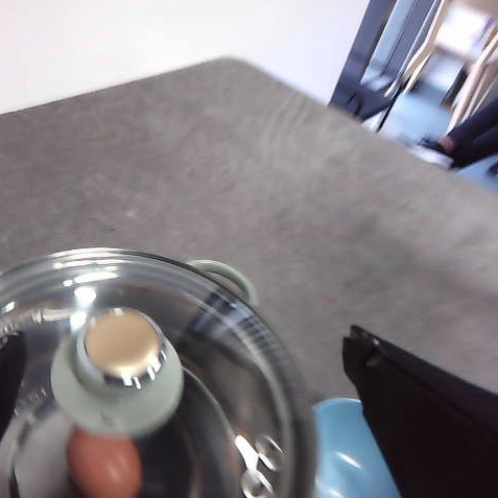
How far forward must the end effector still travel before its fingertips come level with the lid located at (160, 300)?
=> 22.4 cm
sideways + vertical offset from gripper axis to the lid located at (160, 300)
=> left by 2.2 cm, down by 9.5 cm
